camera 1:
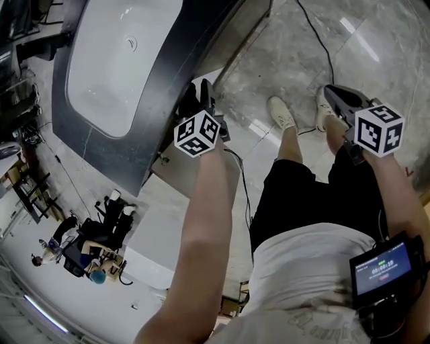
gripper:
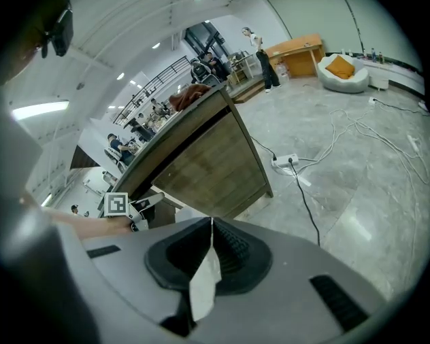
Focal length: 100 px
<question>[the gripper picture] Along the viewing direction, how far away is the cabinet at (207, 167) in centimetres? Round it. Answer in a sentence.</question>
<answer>The cabinet at (207, 167) sits about 38 cm away.</answer>
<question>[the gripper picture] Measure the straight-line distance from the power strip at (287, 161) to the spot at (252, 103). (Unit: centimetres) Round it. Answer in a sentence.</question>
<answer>The distance is about 188 cm.</answer>
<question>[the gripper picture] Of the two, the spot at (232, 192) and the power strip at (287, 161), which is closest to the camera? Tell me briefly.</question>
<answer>The spot at (232, 192).</answer>
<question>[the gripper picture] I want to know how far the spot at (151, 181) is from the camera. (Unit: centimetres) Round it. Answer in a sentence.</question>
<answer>That's 33 cm.</answer>
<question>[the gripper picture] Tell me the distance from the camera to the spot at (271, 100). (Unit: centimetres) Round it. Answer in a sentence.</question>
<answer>I'd say 157 cm.</answer>
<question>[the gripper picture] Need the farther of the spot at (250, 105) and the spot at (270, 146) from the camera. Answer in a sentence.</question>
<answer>The spot at (250, 105) sits farther back.</answer>
